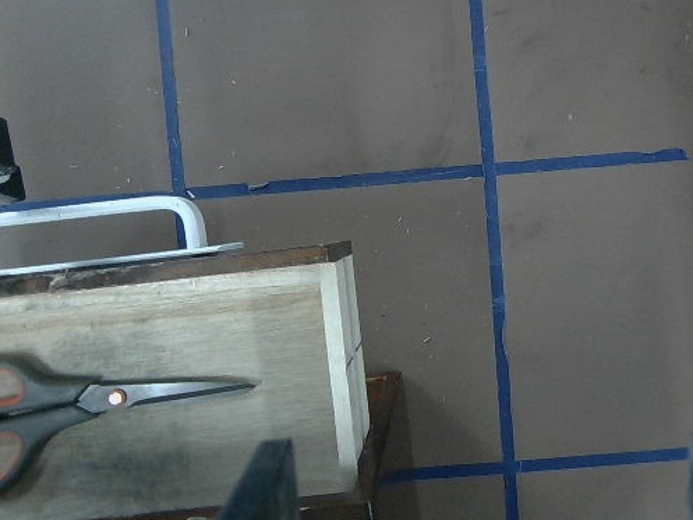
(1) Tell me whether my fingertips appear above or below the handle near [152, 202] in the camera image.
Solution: below
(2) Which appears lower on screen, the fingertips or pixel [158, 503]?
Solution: pixel [158, 503]
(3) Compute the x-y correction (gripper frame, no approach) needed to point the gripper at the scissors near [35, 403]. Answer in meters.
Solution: 0.233 left, 0.062 down
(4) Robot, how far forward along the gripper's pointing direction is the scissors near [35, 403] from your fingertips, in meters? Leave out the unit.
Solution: 0.181
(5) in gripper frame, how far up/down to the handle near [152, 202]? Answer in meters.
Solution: 0.034 up
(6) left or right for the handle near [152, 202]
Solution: left
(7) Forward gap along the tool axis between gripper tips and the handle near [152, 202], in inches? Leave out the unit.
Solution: 13.6
